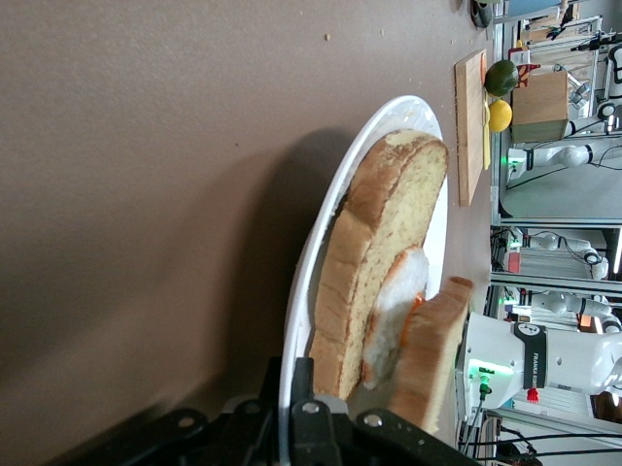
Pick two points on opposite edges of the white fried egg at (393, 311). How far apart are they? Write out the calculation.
Real size ≈ 8.1 cm
Edge pixels: (362, 384), (421, 249)
Size in pixels = √((421 - 362)² + (384 - 249)²) = 147 px
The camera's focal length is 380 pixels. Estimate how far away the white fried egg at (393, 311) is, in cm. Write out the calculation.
Depth = focal length · real size / size in pixels = 380 · 8.1 / 147 = 20.9 cm
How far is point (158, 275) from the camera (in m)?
0.120
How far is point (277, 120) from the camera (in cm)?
17.1
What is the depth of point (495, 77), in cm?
78.1
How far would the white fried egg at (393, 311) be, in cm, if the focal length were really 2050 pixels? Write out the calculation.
Depth = focal length · real size / size in pixels = 2050 · 8.1 / 147 = 113.0 cm
